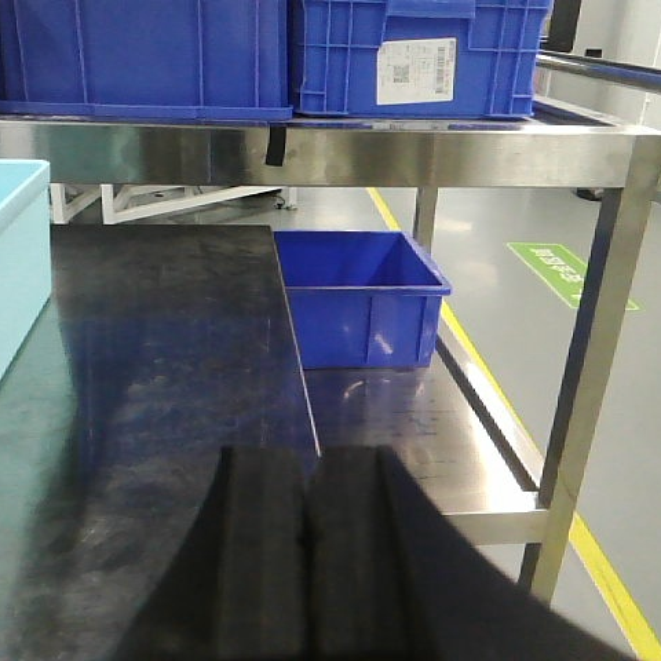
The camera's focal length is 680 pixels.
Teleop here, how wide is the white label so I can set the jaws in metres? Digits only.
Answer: 0.091
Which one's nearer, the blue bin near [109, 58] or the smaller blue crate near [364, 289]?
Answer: blue bin
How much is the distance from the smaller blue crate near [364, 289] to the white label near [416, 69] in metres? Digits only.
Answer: 0.431
